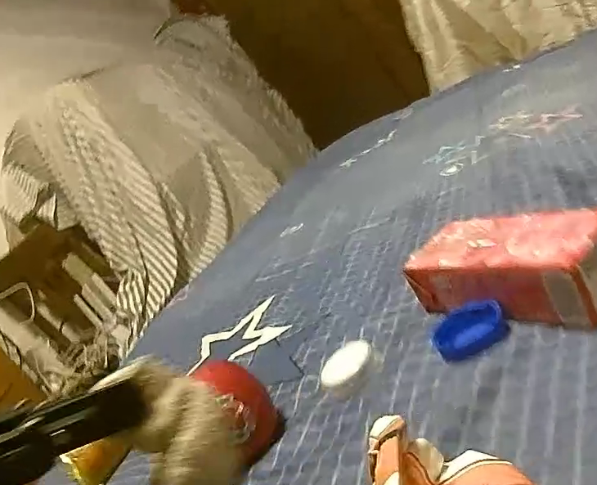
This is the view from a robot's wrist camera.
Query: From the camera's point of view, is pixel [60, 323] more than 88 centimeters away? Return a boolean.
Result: true
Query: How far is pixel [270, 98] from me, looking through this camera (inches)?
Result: 99.5 inches
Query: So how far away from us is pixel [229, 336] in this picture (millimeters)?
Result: 475 millimeters
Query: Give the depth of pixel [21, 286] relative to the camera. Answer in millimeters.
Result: 1497 millimeters
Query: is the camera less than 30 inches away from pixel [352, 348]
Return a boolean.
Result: true
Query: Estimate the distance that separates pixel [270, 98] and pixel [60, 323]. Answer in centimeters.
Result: 153.1 centimeters
